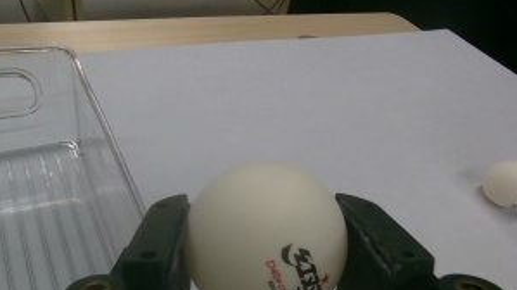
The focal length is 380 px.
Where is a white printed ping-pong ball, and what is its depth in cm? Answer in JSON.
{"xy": [514, 180], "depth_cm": 29.9}
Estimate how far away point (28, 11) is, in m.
1.400
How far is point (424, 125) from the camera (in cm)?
38.4
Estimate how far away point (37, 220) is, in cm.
22.4
